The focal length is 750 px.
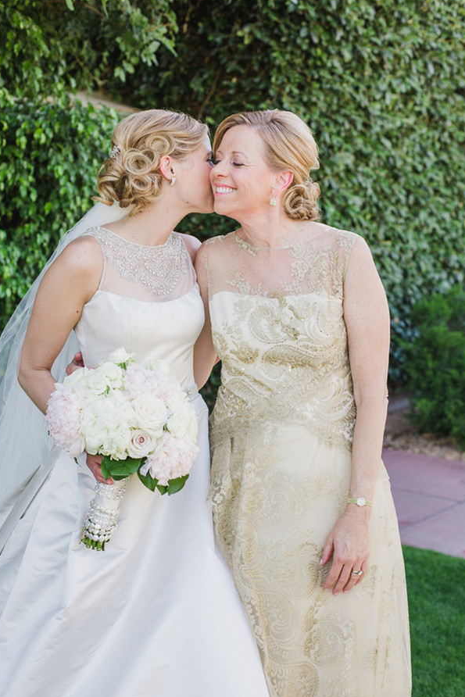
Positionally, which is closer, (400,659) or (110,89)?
(400,659)

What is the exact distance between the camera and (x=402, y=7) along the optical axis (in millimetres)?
7174

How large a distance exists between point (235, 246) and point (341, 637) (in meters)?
1.33

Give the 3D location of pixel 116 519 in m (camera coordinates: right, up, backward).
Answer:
(-0.35, -0.52, -2.27)

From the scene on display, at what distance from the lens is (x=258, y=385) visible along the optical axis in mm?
2466

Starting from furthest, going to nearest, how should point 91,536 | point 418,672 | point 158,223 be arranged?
1. point 418,672
2. point 158,223
3. point 91,536

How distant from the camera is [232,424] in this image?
2518 millimetres

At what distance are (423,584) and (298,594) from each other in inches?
90.9

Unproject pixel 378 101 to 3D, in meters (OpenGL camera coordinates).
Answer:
(1.43, 2.43, -7.40)

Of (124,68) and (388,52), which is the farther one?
(388,52)

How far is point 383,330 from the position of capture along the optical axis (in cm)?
238

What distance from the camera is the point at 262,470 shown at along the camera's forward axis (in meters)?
2.43

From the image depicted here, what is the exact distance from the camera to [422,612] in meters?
4.06

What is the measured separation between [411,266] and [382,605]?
20.9 feet

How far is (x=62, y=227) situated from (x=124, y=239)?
2199 mm

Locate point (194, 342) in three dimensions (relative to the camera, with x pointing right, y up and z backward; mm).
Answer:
(-140, 22, -2811)

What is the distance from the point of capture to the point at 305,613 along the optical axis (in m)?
2.34

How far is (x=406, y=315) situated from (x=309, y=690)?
6479 mm

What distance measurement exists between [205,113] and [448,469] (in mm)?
3962

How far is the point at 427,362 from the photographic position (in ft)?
24.2

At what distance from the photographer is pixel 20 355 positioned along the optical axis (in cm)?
264

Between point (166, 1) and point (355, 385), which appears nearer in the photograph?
point (355, 385)

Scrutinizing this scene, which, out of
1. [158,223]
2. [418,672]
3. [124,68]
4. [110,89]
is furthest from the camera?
[110,89]
